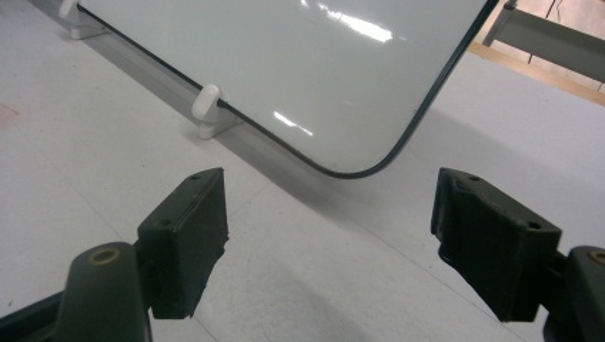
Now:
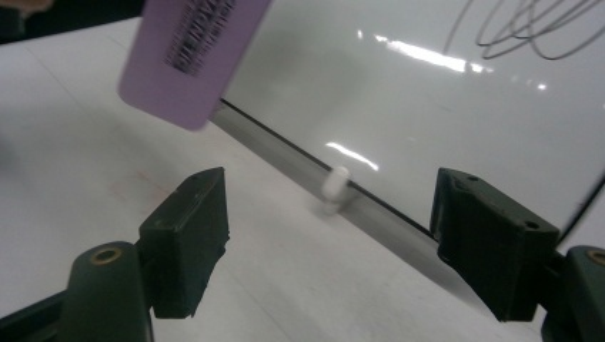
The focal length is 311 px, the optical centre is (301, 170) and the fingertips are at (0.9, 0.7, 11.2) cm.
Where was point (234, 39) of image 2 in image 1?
out of view
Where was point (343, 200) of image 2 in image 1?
[215, 121]
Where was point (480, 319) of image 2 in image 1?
[332, 230]
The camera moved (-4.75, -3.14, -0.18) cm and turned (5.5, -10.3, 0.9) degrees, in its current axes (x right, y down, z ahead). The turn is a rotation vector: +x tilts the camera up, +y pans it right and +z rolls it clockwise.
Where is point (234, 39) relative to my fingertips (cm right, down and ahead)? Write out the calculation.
Same point in image 1: out of view, so can't triangulate
Estimated depth ≈ 14.9 cm
Right of the camera = (x - centre x) * depth / focal length = (234 - 301) * 14.9 / 311 = -3.2 cm
Down from the camera = (y - centre y) * depth / focal length = (39 - 170) * 14.9 / 311 = -6.3 cm
Offset = (right, down, depth) - fingertips = (-3.2, -6.3, 14.9) - (0.9, 0.7, 11.2) = (-4.1, -7.0, 3.7) cm
Would the fingertips close on that exact spot? no
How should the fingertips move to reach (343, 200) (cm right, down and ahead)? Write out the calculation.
Same point in image 1: (215, 121)
Lens distortion: small
Without the rotation = (215, 121) rotated by (-5.5, 10.3, -0.9) degrees = (273, 153)
Disparity in x = 273 - 343 = -70 px
Pixels from centre = 273 - 301 = -28 px
Depth = (focal length * move right - pixels from centre * move ahead) / disparity = (311 * (-4.75) - (-28) * (-0.18)) / (-70) = (-1477.25 - 5.04) / (-70) = -1482.29 / (-70) = 21.2 cm
Right of the camera = (x - centre x) * depth / focal length = (343 - 301) * 21.2 / 311 = 2.9 cm
Down from the camera = (y - centre y) * depth / focal length = (200 - 170) * 21.2 / 311 = 2.0 cm
Offset = (right, down, depth) - fingertips = (2.9, 2.0, 21.2) - (0.9, 0.7, 11.2) = (2.0, 1.3, 10.0) cm
Would the fingertips close on that exact spot? no
